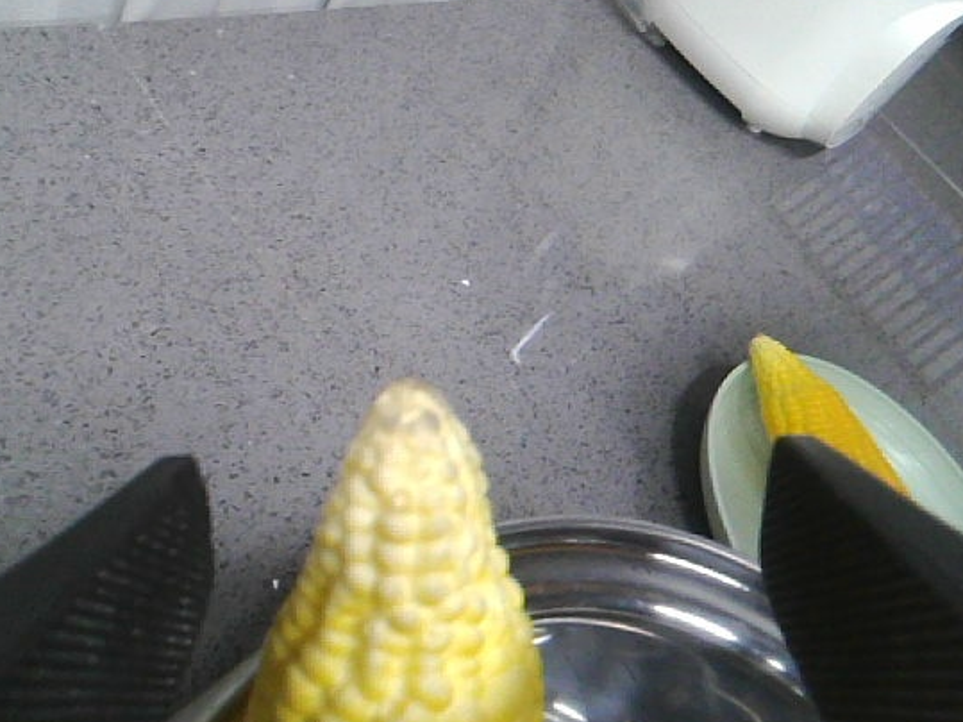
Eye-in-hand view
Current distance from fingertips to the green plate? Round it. 13 in
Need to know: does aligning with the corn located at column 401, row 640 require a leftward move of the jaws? yes
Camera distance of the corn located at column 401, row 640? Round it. 4 in
